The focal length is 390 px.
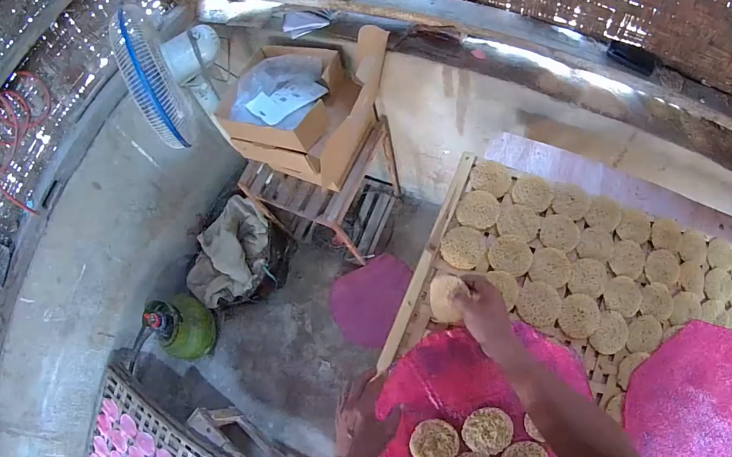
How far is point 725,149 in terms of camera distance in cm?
57.7

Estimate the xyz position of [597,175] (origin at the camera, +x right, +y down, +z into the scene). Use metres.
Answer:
(0.479, -0.105, 0.693)

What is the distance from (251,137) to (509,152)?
630 mm

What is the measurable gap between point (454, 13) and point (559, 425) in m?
0.781

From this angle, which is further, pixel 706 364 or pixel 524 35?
pixel 524 35

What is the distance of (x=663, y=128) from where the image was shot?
0.650 metres

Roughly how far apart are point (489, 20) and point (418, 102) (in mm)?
324

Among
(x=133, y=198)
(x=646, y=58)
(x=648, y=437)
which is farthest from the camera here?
(x=133, y=198)

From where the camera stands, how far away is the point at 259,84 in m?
0.945

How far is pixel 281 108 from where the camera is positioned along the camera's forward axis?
914 mm

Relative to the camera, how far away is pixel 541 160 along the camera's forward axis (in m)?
0.727

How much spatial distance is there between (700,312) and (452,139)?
0.792 meters

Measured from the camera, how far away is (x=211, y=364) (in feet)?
4.443

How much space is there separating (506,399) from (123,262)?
1.265 m

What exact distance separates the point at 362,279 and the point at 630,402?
0.989 metres

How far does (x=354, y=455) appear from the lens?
0.463 metres

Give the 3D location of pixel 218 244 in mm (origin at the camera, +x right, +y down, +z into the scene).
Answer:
(-560, 70, 1383)

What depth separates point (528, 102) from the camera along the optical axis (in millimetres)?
781

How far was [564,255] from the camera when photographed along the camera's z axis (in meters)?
0.632

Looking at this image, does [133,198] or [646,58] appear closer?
[646,58]

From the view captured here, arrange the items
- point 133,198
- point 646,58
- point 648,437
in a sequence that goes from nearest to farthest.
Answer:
point 648,437 < point 646,58 < point 133,198

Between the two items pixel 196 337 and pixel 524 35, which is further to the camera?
pixel 196 337

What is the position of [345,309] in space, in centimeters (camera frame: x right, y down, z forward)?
(-7.5, 28.5, 134.6)
